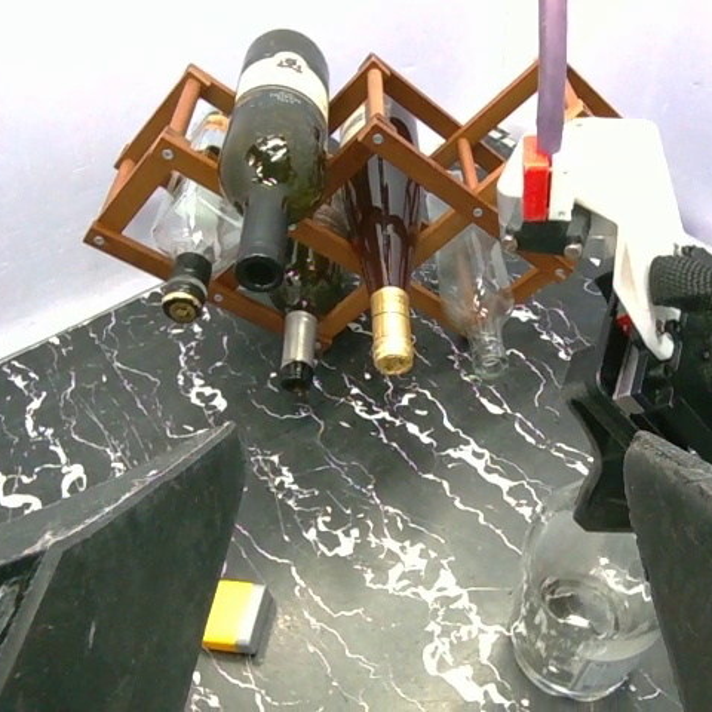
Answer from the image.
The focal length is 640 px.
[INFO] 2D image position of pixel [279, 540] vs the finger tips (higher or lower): lower
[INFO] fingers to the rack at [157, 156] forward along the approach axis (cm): 33.0
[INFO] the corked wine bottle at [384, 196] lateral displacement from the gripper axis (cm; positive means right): -4.5
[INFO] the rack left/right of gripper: left
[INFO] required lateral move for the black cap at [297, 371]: left
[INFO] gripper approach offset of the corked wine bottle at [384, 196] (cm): 37.1
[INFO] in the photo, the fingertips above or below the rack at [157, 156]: below
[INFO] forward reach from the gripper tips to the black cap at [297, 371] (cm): 26.1
